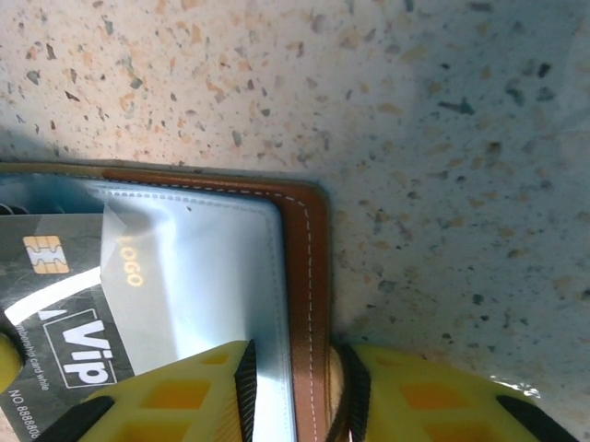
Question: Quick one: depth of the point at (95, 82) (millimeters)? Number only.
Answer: 82

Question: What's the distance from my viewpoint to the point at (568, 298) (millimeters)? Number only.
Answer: 65

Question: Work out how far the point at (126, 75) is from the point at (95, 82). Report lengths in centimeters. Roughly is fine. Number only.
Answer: 1

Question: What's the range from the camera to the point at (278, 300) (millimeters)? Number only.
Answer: 84

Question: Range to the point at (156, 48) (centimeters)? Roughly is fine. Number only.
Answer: 7

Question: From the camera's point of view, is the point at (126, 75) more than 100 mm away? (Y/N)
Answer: N

